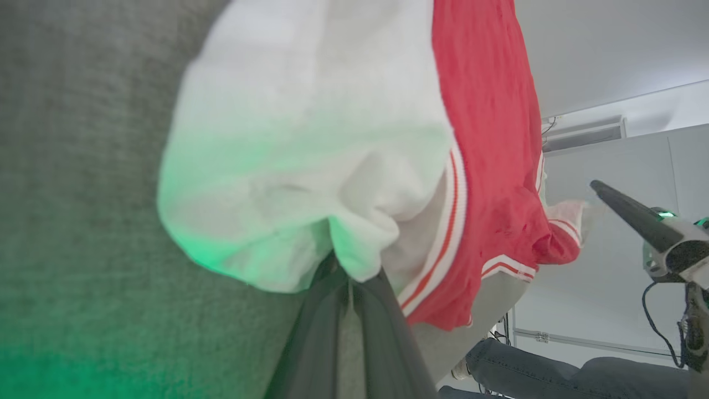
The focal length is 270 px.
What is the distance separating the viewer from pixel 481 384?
36.69 inches

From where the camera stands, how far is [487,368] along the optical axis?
0.908m

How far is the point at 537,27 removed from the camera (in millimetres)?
717

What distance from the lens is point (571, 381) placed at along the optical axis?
0.698 meters

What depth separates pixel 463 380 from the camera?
1007 mm

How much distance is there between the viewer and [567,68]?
872 mm

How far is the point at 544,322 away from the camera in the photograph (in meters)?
1.450

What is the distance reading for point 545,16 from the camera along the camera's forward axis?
68.4 cm

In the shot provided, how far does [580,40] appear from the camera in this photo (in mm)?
749

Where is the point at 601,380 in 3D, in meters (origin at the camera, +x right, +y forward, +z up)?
(0.636, 0.644, -0.437)
